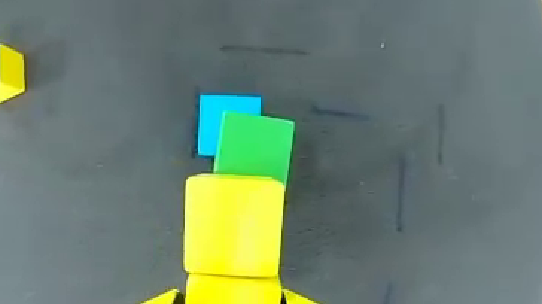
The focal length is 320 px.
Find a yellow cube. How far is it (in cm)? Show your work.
Pixel: (233, 212)
Edge pixels: (230, 274), (236, 176)
Span in pixels = sqrt((236 - 230)^2 + (274 - 176)^2) = 98 px
Real span: about 3.0 cm
Distance = focal length * real span / span in pixels = 320 * 3.0 / 98 = 9.8 cm
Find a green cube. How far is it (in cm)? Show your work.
Pixel: (255, 145)
Edge pixels: (219, 140), (291, 152)
Span in pixels = sqrt((291 - 219)^2 + (152 - 140)^2) = 73 px
Real span: about 2.9 cm
Distance = focal length * real span / span in pixels = 320 * 2.9 / 73 = 12.7 cm
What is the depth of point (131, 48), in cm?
17.8
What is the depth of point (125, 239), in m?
0.183
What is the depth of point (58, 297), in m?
0.185
